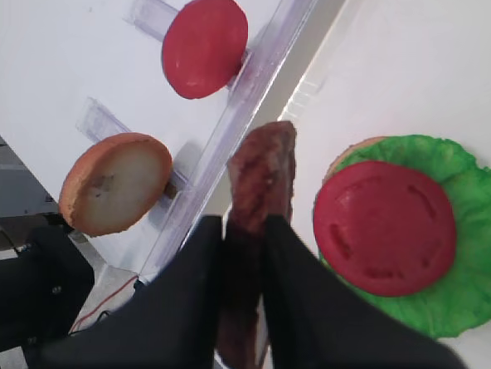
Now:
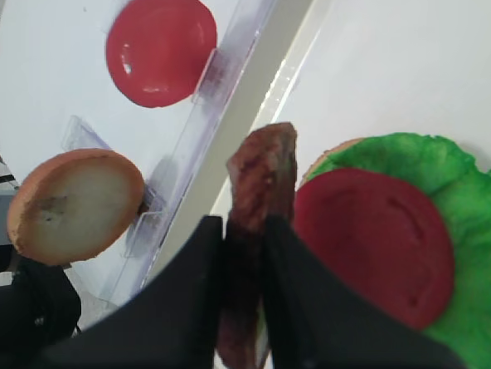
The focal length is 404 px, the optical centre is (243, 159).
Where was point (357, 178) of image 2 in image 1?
[382, 169]
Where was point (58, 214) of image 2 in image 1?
[105, 191]
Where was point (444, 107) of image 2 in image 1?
[448, 114]
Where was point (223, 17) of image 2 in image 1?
[253, 19]
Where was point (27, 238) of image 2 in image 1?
[79, 212]
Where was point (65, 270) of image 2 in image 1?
[79, 244]
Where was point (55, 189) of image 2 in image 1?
[105, 169]
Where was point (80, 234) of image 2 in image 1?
[118, 209]
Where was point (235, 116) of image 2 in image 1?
[266, 110]
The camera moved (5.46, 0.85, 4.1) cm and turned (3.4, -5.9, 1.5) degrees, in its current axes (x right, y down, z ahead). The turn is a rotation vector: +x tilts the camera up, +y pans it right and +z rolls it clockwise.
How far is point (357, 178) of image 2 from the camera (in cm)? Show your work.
In image 1: (382, 169)
Lens distortion: small
With the camera's turn undone = (382, 169) rotated by (-3.4, 5.9, -1.5) degrees = (431, 190)
Disparity in x = 431 - 357 = 74 px
Pixels from centre = 431 - 243 = 188 px
Depth = (focal length · move right - pixels from centre · move ahead) / disparity = (404 · 5.46 - 188 · 4.1) / 74 = (2205.84 - 770.8) / 74 = 1435.04 / 74 = 19.4 cm
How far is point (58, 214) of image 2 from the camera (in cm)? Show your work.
In image 1: (105, 191)
Lens distortion: small
With the camera's turn undone = (105, 191) rotated by (-3.4, 5.9, -1.5) degrees = (150, 217)
Disparity in x = 150 - 58 = 92 px
Pixels from centre = 150 - 243 = -93 px
Depth = (focal length · move right - pixels from centre · move ahead) / disparity = (404 · 5.46 - (-93) · 4.1) / 92 = (2205.84 - (-381.3)) / 92 = 2587.14 / 92 = 28.1 cm
